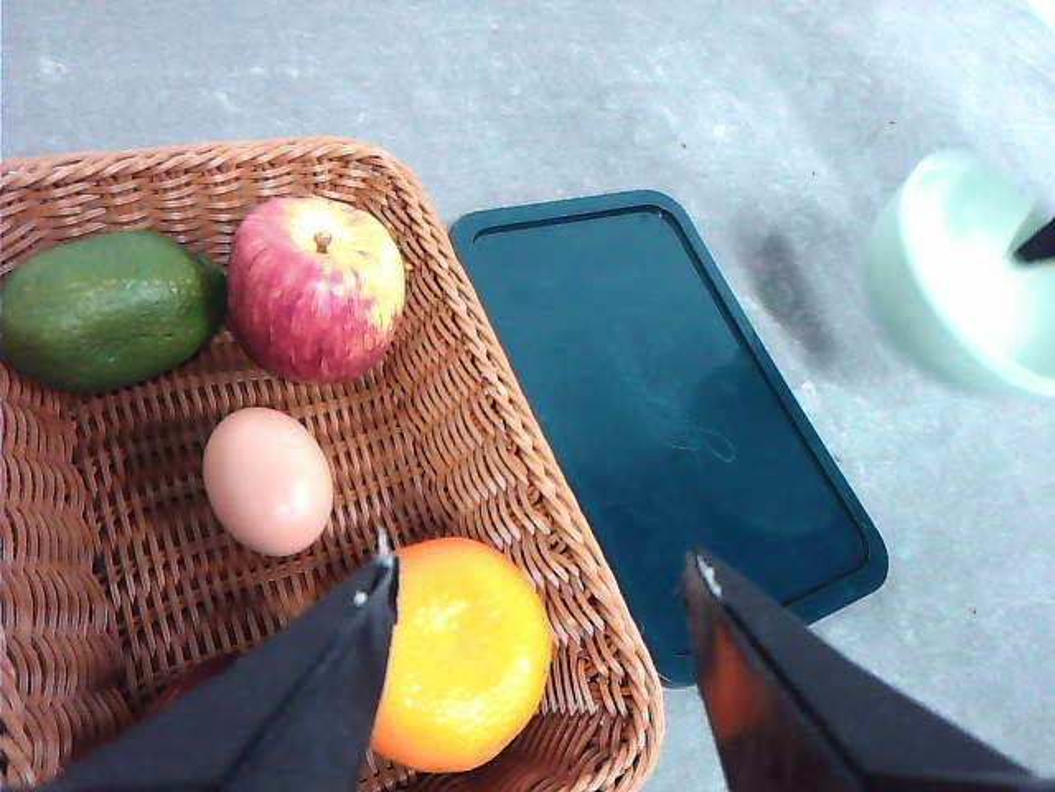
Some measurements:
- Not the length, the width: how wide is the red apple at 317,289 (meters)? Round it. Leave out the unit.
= 0.07
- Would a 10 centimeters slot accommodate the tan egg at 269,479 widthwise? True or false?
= True
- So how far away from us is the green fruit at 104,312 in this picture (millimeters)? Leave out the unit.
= 273
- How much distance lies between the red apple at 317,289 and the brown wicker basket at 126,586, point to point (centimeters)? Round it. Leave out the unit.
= 13
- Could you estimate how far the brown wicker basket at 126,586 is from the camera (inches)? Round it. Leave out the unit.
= 11
